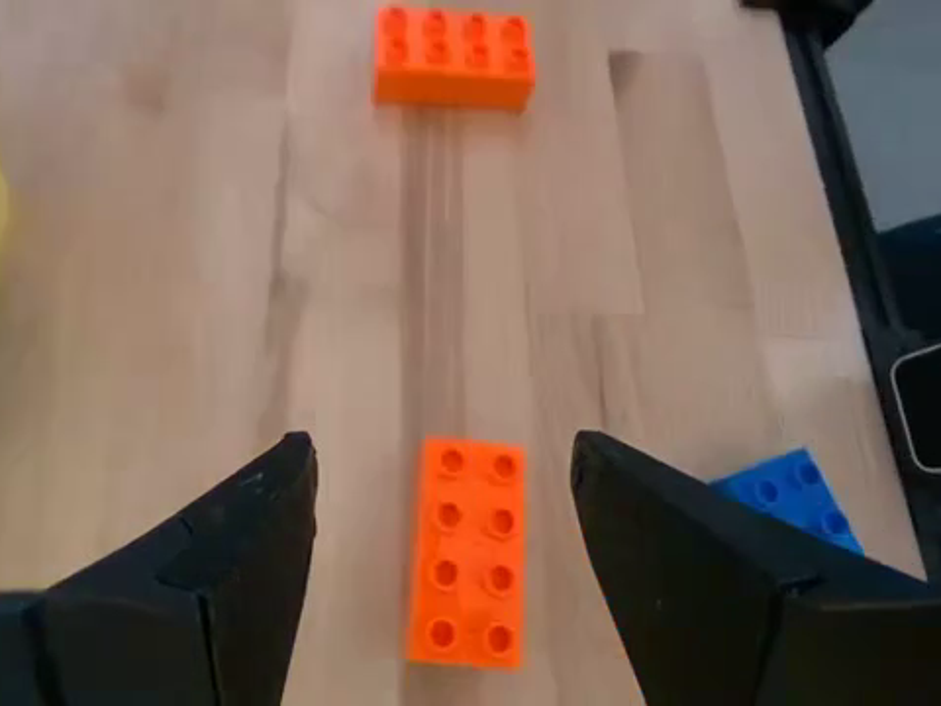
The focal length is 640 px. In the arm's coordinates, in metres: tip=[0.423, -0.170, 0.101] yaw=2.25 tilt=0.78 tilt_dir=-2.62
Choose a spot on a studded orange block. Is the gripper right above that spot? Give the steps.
Studded orange block: at (467, 550)
Where the gripper would land: (370, 543)
Gap right in the picture: about 0.025 m
Gap up in the picture: about -0.004 m
Picture right, in the arm's axes = (cos(yaw), sin(yaw)) = (cos(2.25), sin(2.25)) = (-0.628, 0.778)
Picture up, in the arm's axes = (-sin(yaw), cos(yaw)) = (-0.778, -0.628)
Move = gap right * picture right + gap up * picture up = 0.025 * (-0.628, 0.778) + (-0.004) * (-0.778, -0.628) = (-0.013, 0.022) m
Target = tip + move = (0.423, -0.170) + (-0.013, 0.022) = (0.410, -0.148) m
Distance to move = sqrt((-0.013)^2 + 0.022^2) = 0.026 m
Lined up (within 0.02 m)? 0.026 >= 0.02, so no
